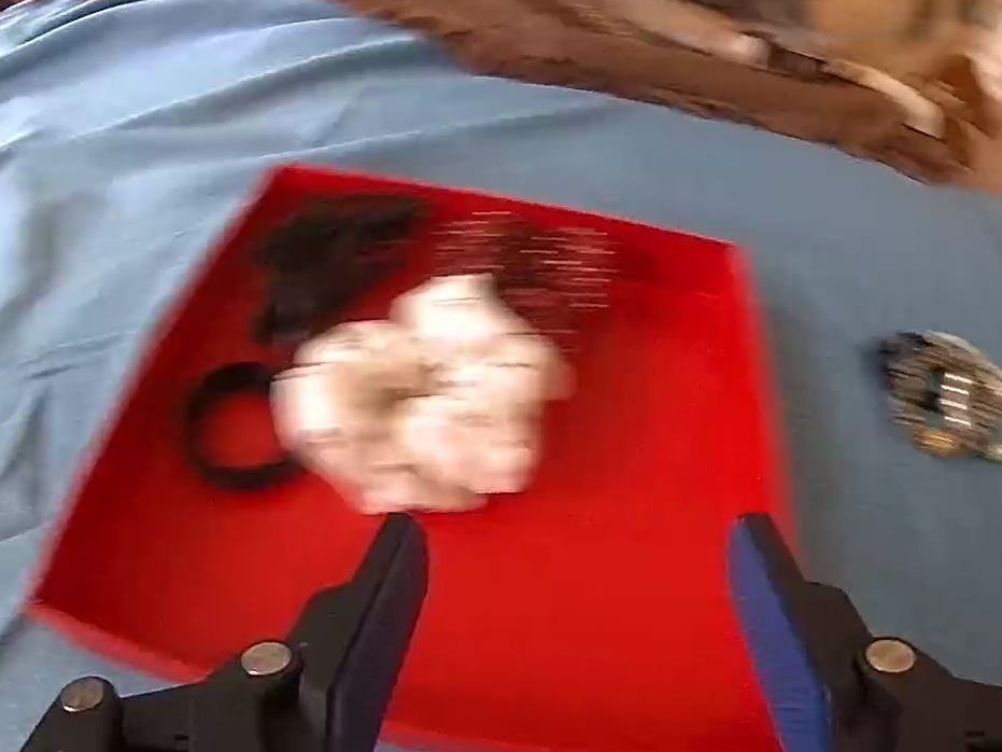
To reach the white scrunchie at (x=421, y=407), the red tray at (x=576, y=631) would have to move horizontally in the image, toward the left.
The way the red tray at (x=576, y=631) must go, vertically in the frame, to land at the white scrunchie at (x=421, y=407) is up.
